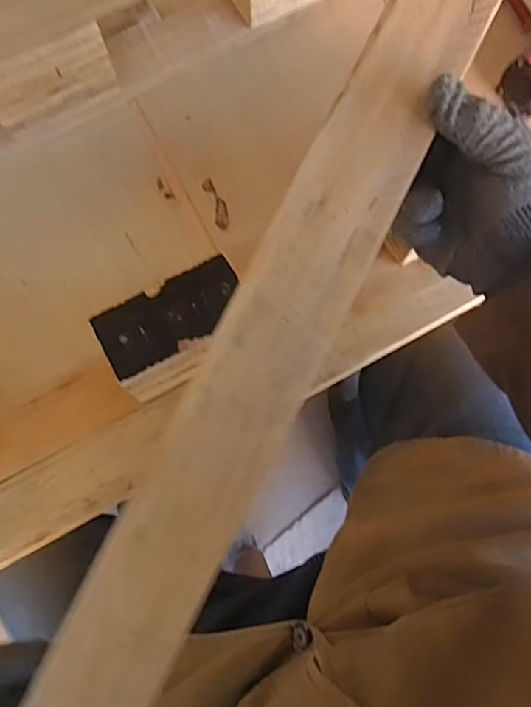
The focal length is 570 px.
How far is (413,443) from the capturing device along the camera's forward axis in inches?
22.38

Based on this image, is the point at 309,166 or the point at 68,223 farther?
the point at 68,223

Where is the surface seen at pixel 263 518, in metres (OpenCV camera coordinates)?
(-0.005, 0.324, 1.080)

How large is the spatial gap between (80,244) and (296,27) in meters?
0.320

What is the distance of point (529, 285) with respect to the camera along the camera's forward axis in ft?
1.098

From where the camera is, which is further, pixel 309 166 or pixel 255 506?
pixel 255 506

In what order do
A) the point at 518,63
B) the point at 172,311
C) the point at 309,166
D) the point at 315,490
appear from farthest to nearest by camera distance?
the point at 315,490
the point at 518,63
the point at 172,311
the point at 309,166

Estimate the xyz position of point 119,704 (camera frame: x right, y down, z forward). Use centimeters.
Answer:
(-7.8, 18.9, 29.4)

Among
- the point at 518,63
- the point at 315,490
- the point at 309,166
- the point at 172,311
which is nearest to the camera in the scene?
the point at 309,166

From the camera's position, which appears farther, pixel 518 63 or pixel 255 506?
pixel 255 506

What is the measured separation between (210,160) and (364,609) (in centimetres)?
43.9

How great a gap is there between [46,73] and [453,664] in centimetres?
55.1

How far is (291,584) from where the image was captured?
1.590 ft

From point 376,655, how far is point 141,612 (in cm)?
12.5

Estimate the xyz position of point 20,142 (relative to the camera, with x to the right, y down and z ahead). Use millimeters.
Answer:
(-244, -207, 565)

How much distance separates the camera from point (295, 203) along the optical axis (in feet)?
1.063

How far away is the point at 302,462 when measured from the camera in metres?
1.098

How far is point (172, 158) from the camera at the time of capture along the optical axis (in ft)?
1.914

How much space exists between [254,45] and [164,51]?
94mm

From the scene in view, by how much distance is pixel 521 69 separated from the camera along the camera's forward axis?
550 millimetres

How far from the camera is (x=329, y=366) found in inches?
20.15

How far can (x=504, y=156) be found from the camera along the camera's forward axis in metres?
0.316

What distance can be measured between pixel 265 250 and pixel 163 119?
34.2cm
